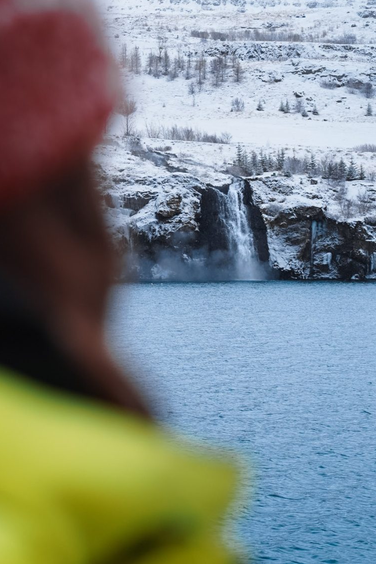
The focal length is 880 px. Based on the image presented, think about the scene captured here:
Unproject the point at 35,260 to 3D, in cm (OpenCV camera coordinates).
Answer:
(-14, -2, 79)

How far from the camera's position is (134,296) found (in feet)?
133

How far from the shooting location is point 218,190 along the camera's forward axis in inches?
1951

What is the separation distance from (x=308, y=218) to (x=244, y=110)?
32.1 meters

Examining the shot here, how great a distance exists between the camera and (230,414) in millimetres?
18809

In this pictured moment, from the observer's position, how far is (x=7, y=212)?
2.59ft

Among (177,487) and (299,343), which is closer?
(177,487)

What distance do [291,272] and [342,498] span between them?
3572 centimetres

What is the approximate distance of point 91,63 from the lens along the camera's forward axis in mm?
904

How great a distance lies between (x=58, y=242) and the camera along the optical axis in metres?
0.82

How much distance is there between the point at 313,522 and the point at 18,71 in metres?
13.1

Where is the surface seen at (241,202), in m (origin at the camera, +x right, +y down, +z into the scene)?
(3.02, -4.52, 49.60)

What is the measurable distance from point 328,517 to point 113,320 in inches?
516

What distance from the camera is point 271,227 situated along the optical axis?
162ft

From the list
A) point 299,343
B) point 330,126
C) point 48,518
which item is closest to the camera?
point 48,518

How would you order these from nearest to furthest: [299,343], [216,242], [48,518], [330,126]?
1. [48,518]
2. [299,343]
3. [216,242]
4. [330,126]

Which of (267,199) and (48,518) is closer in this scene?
(48,518)

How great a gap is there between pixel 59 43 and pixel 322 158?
6285 centimetres

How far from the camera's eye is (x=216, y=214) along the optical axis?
162 ft

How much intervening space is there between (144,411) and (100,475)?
0.20 m

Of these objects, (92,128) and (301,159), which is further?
(301,159)

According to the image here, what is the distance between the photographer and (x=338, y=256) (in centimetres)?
4940

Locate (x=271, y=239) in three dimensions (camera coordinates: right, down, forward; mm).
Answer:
(4700, -2364, 49183)
